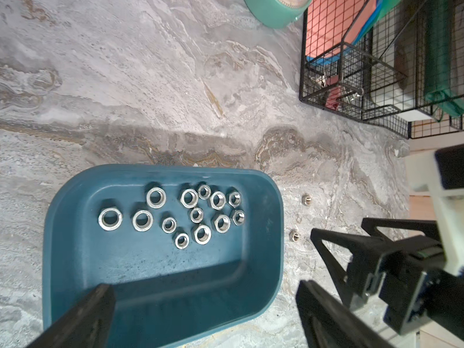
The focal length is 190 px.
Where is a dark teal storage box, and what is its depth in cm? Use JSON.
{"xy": [186, 293], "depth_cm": 25.1}
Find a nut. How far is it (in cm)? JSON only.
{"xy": [111, 216], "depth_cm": 22.1}
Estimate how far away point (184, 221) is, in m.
0.26
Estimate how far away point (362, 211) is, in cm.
42.8
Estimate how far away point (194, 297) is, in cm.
24.9
